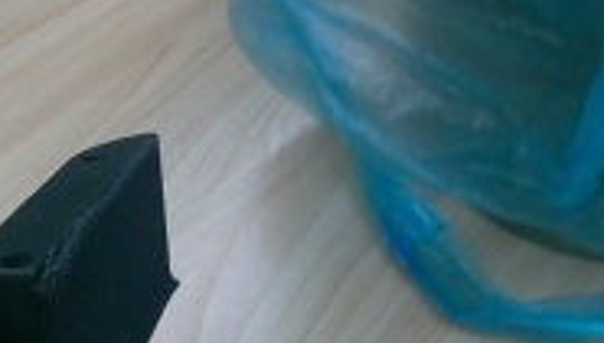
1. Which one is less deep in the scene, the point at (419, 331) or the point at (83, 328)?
The point at (83, 328).
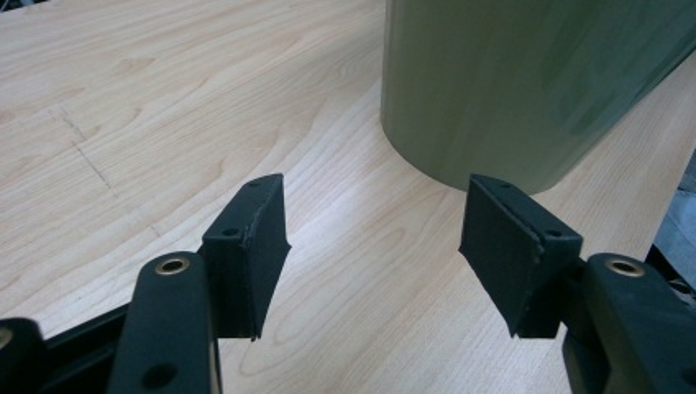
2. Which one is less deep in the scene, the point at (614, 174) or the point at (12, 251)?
The point at (12, 251).
